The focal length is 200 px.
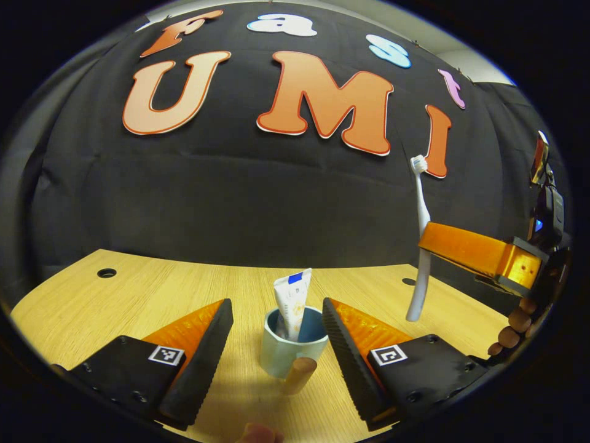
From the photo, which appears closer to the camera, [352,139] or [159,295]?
[159,295]

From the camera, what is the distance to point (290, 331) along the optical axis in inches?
6.70

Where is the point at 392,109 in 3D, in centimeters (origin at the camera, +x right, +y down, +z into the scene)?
(32.7, -41.0, 47.6)

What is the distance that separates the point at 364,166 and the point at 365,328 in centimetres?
51.7

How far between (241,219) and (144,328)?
0.379 meters

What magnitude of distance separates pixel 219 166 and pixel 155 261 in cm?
37.3

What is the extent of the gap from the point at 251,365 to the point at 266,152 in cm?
50.1

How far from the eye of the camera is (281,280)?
16.5 centimetres

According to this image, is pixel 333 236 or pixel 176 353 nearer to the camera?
pixel 176 353

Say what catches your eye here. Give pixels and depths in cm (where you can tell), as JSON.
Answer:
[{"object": "bead bracelet", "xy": [508, 338]}, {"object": "wooden desktop", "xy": [142, 301], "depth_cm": 27.7}, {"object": "pale blue-green cup", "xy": [286, 357], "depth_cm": 17.1}, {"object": "white toothpaste tube", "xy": [295, 300], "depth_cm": 17.0}]

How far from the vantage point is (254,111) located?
411 mm

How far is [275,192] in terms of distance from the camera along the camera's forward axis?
1.622 ft

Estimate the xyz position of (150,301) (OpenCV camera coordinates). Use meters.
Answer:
(-0.292, 0.189, 0.288)

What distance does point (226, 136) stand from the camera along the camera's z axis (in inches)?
16.62

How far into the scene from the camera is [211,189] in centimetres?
45.9

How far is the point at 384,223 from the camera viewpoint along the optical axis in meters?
0.588

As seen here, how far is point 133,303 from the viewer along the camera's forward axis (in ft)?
0.849
